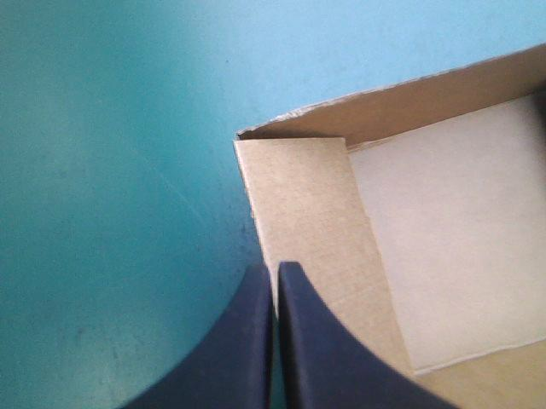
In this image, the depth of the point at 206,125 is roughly 337 millimetres.
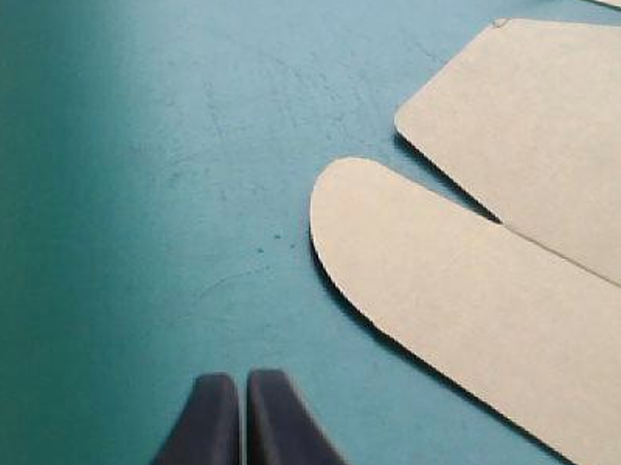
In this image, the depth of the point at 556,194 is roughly 391 millimetres.
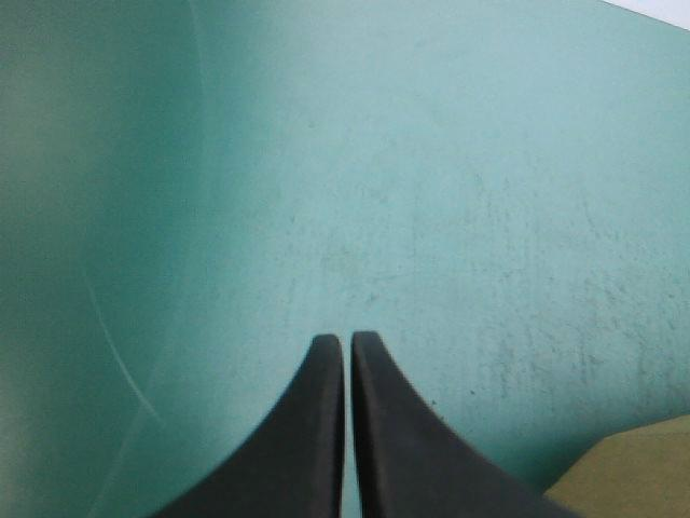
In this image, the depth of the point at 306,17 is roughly 423 millimetres.
